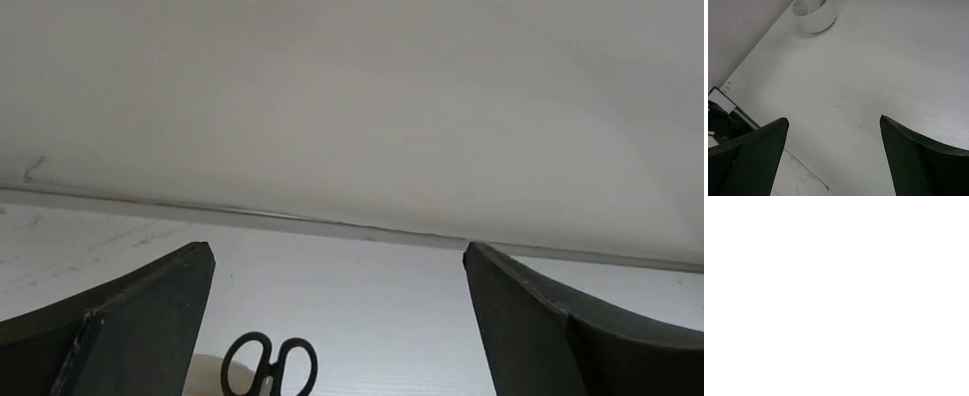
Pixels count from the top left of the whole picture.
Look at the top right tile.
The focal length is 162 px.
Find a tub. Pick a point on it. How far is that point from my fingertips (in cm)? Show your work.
Where the fingertips would meet: pixel (833, 120), depth ~ 14.9 cm
Tub: pixel (814, 16), depth ~ 53.6 cm
Forward = object depth - fingertip depth = 53.6 - 14.9 = 38.7 cm
Right of the fingertips ~ -7.6 cm
Down from the fingertips ~ -29.4 cm
Total distance = sqrt(forward**2 + right**2 + down**2) = sqrt(38.7**2 + (-7.6)**2 + (-29.4)**2) = 49.2 cm
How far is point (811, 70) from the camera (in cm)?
54.8
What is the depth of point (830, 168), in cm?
39.1
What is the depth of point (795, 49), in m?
0.622
